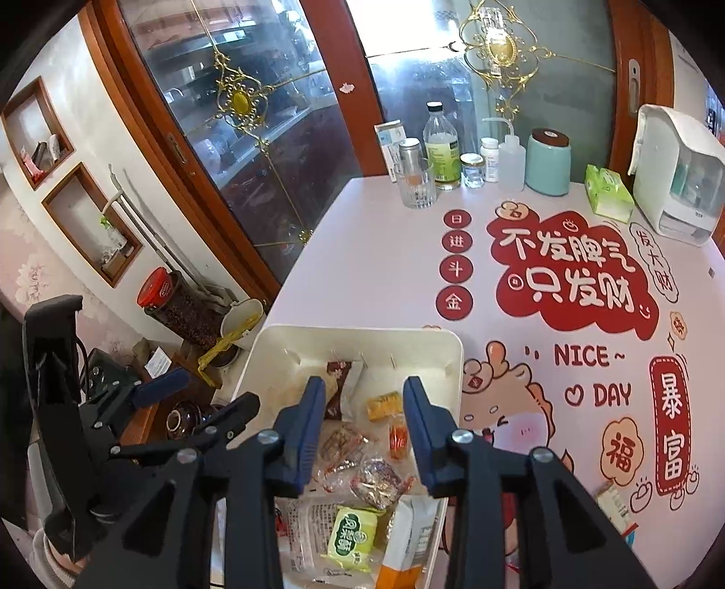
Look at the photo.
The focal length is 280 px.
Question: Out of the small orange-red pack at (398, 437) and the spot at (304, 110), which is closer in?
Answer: small orange-red pack at (398, 437)

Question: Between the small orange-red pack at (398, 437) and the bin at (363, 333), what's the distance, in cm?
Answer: 12.3

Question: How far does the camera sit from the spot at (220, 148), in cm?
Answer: 72.9

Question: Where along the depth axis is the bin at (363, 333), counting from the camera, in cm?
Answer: 30.3

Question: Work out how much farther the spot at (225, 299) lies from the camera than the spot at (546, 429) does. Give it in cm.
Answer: 110.9

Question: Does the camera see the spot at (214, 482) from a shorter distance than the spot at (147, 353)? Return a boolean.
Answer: True

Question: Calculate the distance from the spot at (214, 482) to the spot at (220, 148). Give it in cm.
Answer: 100.3

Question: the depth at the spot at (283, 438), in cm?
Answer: 7.9

